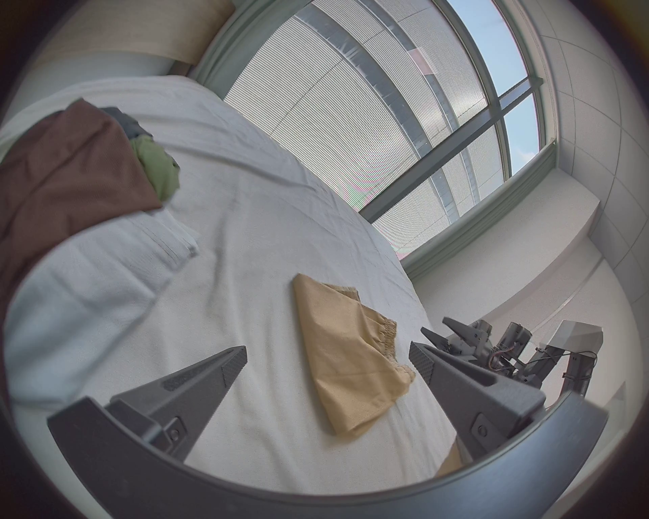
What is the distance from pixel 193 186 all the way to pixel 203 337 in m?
0.26

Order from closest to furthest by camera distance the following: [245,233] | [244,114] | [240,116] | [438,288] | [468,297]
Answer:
[245,233] < [240,116] < [244,114] < [468,297] < [438,288]

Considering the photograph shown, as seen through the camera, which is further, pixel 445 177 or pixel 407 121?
pixel 445 177

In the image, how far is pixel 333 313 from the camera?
0.30 m

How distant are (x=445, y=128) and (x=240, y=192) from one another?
5.322ft

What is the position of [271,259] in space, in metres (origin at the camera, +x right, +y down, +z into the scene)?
(-0.094, -0.001, 0.308)

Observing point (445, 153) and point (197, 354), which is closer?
point (197, 354)

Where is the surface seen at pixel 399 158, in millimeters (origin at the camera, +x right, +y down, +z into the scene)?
(577, -787, 1175)

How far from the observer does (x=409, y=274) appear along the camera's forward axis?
1840 millimetres

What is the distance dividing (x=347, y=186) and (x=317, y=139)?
0.42 m

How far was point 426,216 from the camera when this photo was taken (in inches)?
59.03

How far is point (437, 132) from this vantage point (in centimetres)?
105.0

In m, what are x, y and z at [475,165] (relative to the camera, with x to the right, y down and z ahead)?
(1.388, -0.875, 1.170)

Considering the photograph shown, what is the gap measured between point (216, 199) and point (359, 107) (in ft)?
3.75

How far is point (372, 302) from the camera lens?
0.52 meters

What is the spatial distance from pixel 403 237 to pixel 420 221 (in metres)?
0.23

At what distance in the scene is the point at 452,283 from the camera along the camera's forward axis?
162.1 cm

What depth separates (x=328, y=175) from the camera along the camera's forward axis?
1.20 m

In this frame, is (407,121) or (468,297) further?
(468,297)

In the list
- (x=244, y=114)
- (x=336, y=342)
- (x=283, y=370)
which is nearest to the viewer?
(x=283, y=370)

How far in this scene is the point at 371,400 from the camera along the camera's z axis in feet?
0.72

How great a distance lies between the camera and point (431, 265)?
5.810ft

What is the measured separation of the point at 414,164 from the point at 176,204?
5.161 ft
